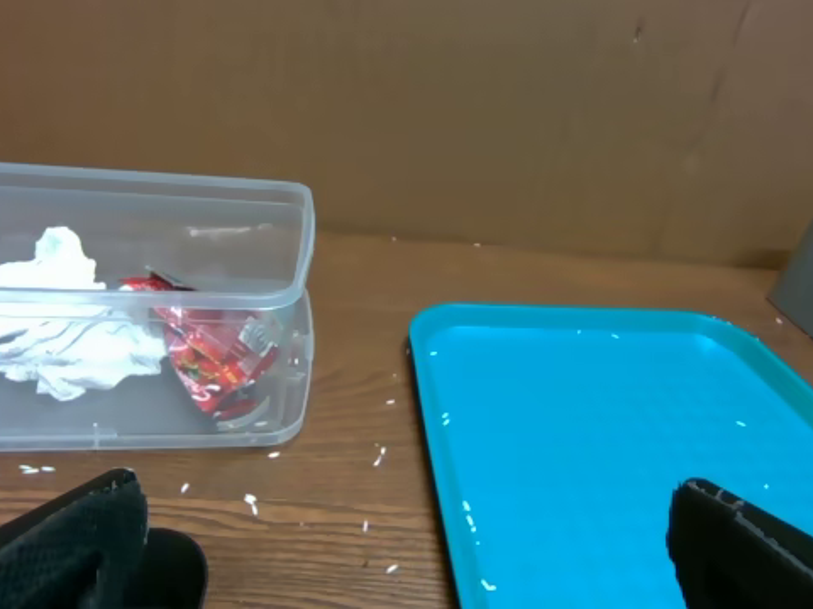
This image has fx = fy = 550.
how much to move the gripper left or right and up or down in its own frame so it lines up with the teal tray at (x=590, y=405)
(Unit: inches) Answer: Move 5.0in right and 6.4in down.
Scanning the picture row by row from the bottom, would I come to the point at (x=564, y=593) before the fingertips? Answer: Yes.
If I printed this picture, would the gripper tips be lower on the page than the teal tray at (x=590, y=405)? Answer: Yes.
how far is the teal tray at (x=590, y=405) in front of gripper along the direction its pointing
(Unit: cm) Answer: 24.8cm.
